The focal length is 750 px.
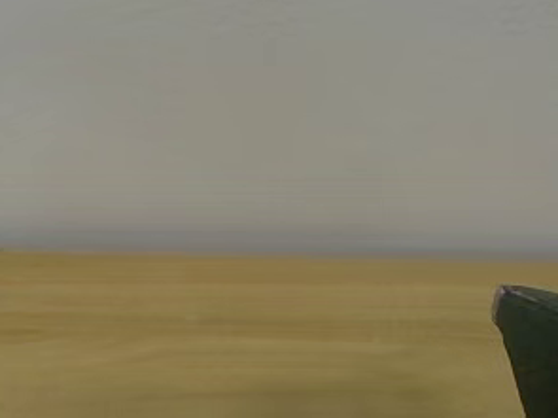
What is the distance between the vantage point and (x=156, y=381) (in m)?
0.255

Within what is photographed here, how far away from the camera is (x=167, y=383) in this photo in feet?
0.835

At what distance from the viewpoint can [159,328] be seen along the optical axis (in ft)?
0.891

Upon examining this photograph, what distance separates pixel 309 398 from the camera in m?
0.246

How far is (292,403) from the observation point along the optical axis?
0.245m

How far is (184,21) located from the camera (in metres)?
0.272
